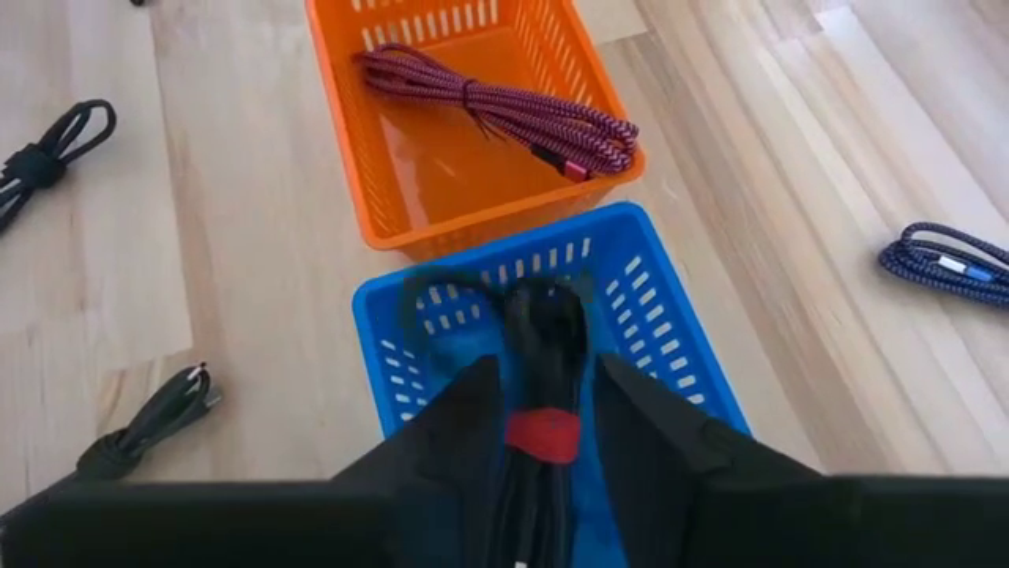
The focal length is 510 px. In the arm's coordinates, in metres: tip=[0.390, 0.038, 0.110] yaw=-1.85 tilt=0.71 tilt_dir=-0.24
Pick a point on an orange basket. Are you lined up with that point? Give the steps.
Orange basket: at (453, 188)
Going straight down, the gripper lands at: (535, 417)
Offset right in the picture ≈ -0.038 m
Offset up in the picture ≈ 0.115 m
Picture right, in the arm's axes = (cos(yaw), sin(yaw)) = (cos(-1.85), sin(-1.85)) = (-0.276, -0.961)
Picture up, in the arm's axes = (-sin(yaw), cos(yaw)) = (0.961, -0.276)
Move = offset right · picture right + offset up · picture up = -0.038 · (-0.276, -0.961) + 0.115 · (0.961, -0.276) = (0.121, 0.005) m
Target = tip + move = (0.390, 0.038) + (0.121, 0.005) = (0.511, 0.043) m
Distance to move = √(0.121² + 0.005²) = 0.121 m
Lined up (within 0.02 m)? 0.121 ≥ 0.02, so no
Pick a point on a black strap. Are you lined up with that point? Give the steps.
Black strap: at (37, 164)
Going straight down, the gripper lands at: (535, 417)
Offset right in the picture ≈ -0.245 m
Offset up in the picture ≈ 0.122 m
Picture right, in the arm's axes = (cos(yaw), sin(yaw)) = (cos(-1.85), sin(-1.85)) = (-0.276, -0.961)
Picture up, in the arm's axes = (-sin(yaw), cos(yaw)) = (0.961, -0.276)
Move = offset right · picture right + offset up · picture up = -0.245 · (-0.276, -0.961) + 0.122 · (0.961, -0.276) = (0.185, 0.202) m
Target = tip + move = (0.390, 0.038) + (0.185, 0.202) = (0.575, 0.240) m
Distance to move = √(0.185² + 0.202²) = 0.274 m
Lined up (within 0.02 m)? 0.274 ≥ 0.02, so no
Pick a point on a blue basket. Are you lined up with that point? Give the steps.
Blue basket: at (601, 246)
Going straight down, the gripper lands at: (535, 417)
Offset right in the picture ≈ 0.029 m
Offset up in the picture ≈ 0.067 m
Picture right, in the arm's axes = (cos(yaw), sin(yaw)) = (cos(-1.85), sin(-1.85)) = (-0.276, -0.961)
Picture up, in the arm's axes = (-sin(yaw), cos(yaw)) = (0.961, -0.276)
Move = offset right · picture right + offset up · picture up = 0.029 · (-0.276, -0.961) + 0.067 · (0.961, -0.276) = (0.056, -0.046) m
Target = tip + move = (0.390, 0.038) + (0.056, -0.046) = (0.446, -0.008) m
Distance to move = √(0.056² + (-0.046)²) = 0.072 m
Lined up (within 0.02 m)? 0.072 ≥ 0.02, so no
